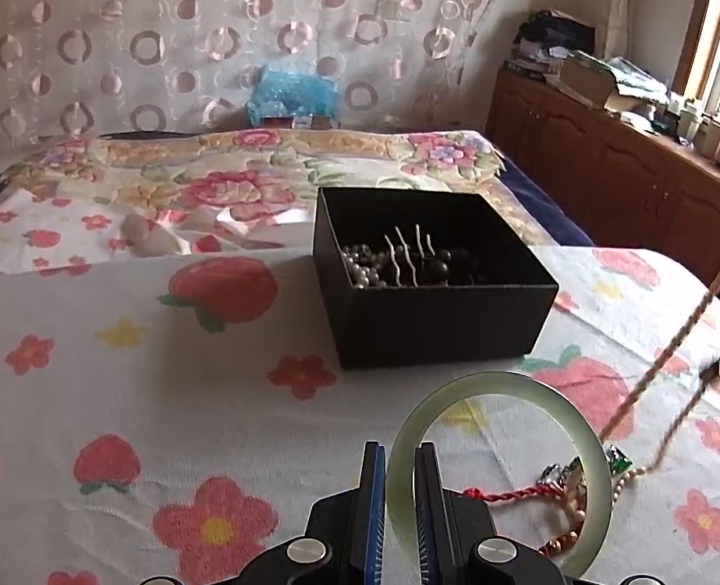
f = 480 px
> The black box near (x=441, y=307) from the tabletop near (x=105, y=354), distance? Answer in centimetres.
About 20 centimeters
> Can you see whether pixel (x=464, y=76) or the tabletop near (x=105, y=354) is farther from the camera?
Pixel (x=464, y=76)
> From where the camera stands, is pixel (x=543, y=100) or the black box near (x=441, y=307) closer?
The black box near (x=441, y=307)
